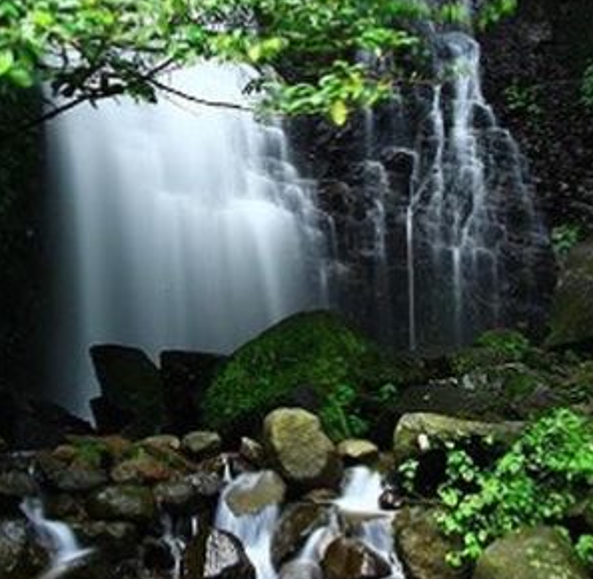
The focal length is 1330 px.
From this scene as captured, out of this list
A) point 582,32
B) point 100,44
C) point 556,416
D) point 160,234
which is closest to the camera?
point 100,44

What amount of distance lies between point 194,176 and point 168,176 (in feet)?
0.96

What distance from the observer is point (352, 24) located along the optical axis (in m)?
7.55

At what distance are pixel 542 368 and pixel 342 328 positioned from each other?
159cm

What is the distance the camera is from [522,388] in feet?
31.0

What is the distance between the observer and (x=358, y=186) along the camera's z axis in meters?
14.5

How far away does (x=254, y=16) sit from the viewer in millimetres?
7705

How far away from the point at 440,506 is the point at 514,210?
7.21m

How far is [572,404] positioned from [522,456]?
151cm

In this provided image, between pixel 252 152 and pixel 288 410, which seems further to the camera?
pixel 252 152

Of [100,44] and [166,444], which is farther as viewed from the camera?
[166,444]

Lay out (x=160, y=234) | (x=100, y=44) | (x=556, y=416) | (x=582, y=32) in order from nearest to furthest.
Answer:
1. (x=100, y=44)
2. (x=556, y=416)
3. (x=160, y=234)
4. (x=582, y=32)

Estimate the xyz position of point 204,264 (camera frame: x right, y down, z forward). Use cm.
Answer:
(-94, -26, 1357)

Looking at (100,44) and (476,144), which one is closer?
(100,44)

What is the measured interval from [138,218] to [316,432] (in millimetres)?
5481

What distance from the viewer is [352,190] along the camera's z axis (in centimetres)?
1449

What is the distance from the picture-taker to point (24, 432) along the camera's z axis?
32.7ft

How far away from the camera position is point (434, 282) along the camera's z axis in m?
14.2

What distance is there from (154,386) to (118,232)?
303 centimetres

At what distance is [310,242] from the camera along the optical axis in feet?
46.0

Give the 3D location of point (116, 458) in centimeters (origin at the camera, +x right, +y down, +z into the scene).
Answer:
(-120, 112, 892)

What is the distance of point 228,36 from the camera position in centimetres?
649

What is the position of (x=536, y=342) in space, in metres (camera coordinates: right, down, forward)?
(2.20, 0.48, 12.17)
